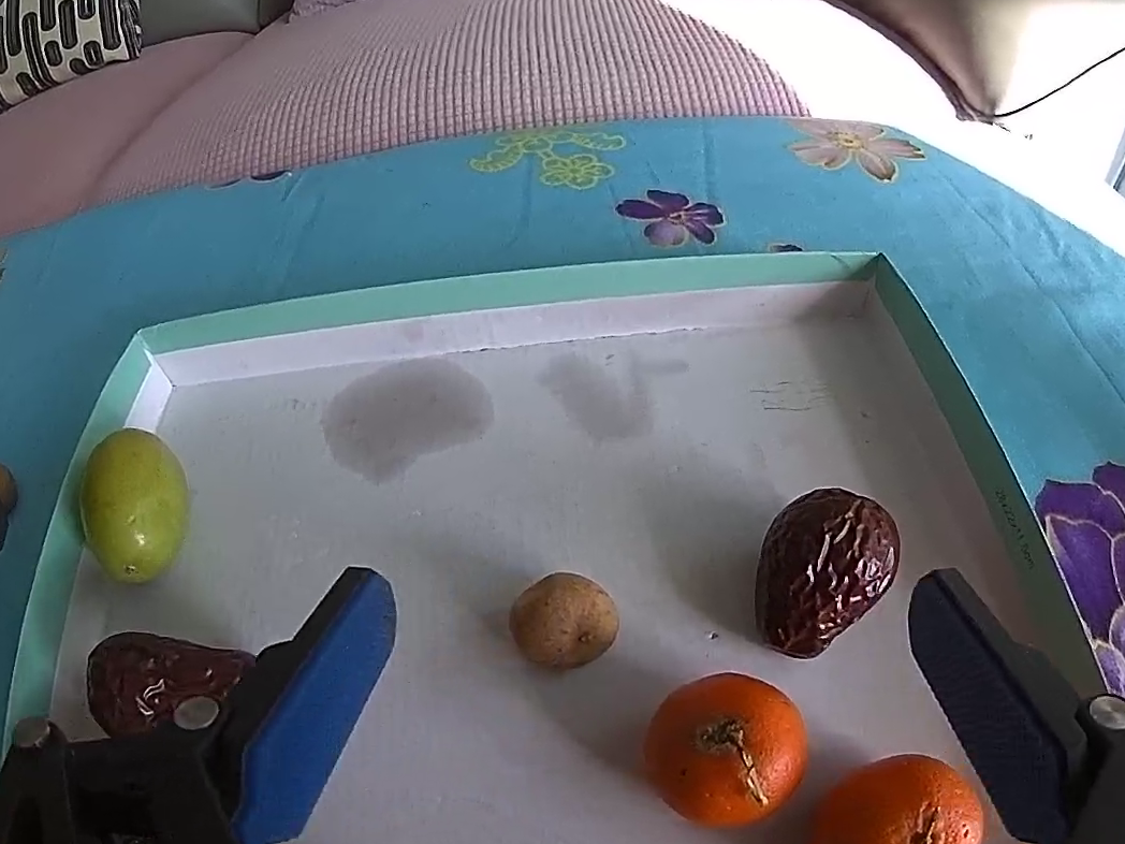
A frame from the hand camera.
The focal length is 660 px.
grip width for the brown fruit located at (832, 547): 4cm
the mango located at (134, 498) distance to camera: 15cm
